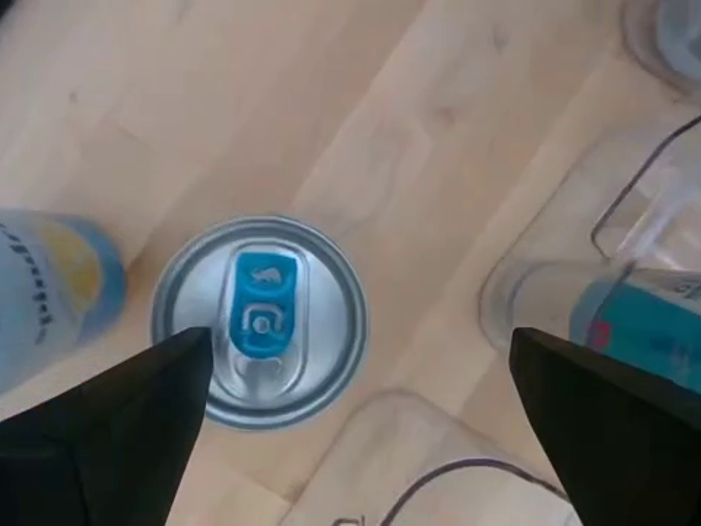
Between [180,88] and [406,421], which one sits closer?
[180,88]

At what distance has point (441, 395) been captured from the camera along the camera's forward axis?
0.263 meters

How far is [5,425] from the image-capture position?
60 millimetres

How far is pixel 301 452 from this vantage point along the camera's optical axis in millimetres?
249

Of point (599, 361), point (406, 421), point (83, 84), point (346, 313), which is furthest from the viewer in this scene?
point (406, 421)

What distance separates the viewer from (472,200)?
261mm

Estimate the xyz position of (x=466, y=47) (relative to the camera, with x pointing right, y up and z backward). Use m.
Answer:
(0.062, 0.115, -0.256)

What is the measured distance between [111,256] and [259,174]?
8.0cm

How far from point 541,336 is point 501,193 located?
0.179m

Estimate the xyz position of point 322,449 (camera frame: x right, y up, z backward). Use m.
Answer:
(-0.015, -0.100, -0.251)

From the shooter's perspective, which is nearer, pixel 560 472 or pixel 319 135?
pixel 560 472

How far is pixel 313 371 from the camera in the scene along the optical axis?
11.3 cm

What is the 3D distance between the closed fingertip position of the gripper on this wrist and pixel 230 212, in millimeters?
150

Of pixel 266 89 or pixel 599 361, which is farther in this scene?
pixel 266 89

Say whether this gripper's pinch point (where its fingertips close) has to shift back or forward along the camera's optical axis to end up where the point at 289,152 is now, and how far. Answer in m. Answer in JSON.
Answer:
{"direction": "forward", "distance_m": 0.131}

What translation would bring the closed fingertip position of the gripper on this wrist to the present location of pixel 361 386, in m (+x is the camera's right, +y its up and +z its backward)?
(0.001, -0.046, -0.144)

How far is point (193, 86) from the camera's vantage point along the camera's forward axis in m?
0.230

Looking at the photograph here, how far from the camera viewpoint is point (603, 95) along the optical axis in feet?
0.895

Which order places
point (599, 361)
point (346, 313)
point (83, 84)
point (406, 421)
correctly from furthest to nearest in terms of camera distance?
point (406, 421) → point (83, 84) → point (346, 313) → point (599, 361)

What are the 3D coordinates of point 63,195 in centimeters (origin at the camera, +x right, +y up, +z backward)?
(-13.9, 3.3, -22.1)

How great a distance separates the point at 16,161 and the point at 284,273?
186 millimetres

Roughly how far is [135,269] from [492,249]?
18.9 cm

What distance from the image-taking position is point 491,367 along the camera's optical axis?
10.53 inches

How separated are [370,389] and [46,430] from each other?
0.208 m

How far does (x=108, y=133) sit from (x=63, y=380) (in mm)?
123

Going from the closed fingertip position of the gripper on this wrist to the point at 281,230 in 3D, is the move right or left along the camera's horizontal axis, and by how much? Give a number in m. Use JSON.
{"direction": "left", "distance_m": 0.021}

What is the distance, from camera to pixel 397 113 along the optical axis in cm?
25.1
